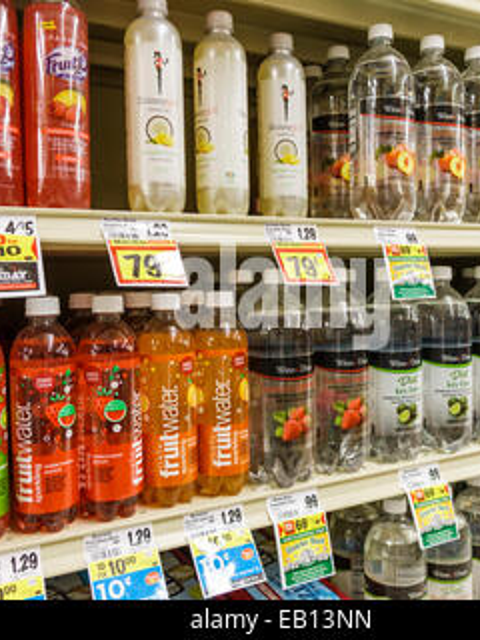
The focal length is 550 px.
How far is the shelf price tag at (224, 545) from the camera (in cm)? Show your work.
Edge pixels: (211, 510), (234, 591)
True span ≈ 15.7 cm
Span in the image = √((234 − 211)² + (591 − 510)²) = 84 px
Depth = focal length × true span / span in the image = 550 × 15.7 / 84 = 102.8 cm
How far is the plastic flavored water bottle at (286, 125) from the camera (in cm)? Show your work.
Edge pixels: (283, 32), (283, 217)
True span ≈ 39.3 cm
Span in the image = 217 − 32 = 185 px
Depth = focal length × true span / span in the image = 550 × 39.3 / 185 = 116.8 cm
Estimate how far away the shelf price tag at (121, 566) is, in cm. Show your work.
Edge pixels: (86, 562), (161, 562)
True span ≈ 13.1 cm
Span in the image = 161 − 86 = 75 px
Depth = focal length × true span / span in the image = 550 × 13.1 / 75 = 96.1 cm
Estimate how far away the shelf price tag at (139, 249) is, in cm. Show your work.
Edge pixels: (102, 221), (188, 285)
True span ≈ 18.2 cm
Span in the image = √((188 − 102)² + (285 − 221)²) = 107 px
Depth = focal length × true span / span in the image = 550 × 18.2 / 107 = 93.6 cm
